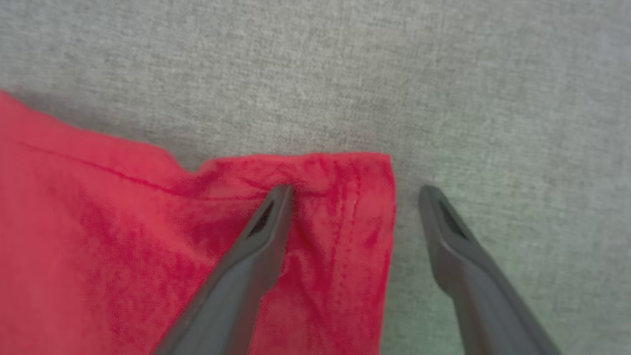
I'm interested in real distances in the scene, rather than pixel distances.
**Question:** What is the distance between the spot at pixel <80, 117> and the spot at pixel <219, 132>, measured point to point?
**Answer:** 4.2 cm.

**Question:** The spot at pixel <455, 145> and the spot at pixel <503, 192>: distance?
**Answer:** 2.2 cm.

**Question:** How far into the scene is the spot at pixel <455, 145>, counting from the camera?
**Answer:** 9.9 cm.

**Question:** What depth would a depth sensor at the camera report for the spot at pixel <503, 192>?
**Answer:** 9.8 cm.

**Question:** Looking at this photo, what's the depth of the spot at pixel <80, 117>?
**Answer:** 10.2 cm.

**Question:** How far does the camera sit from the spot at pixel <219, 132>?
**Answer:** 10.1 cm.

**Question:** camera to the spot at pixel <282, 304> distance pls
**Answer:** 9.9 cm.

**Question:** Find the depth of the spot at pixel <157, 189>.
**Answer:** 9.5 cm.

